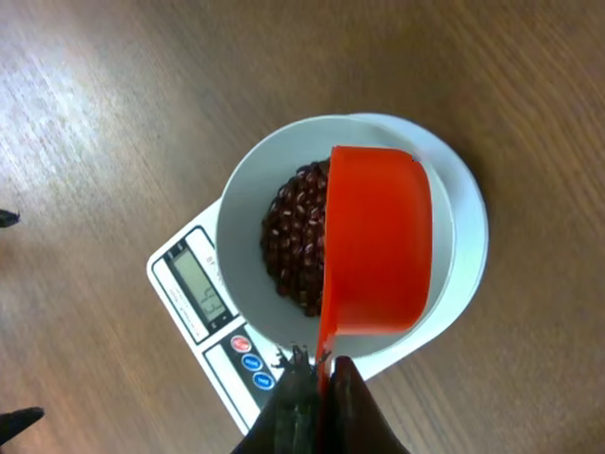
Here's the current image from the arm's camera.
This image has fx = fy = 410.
the red scoop at pixel (376, 240) L-R distance from jaws:
Right 12 mm.
gripper approach distance the red scoop at pixel (376, 240):
16 mm.
Up/down to aim the gripper at the red scoop at pixel (376, 240) (camera frame):
Up.
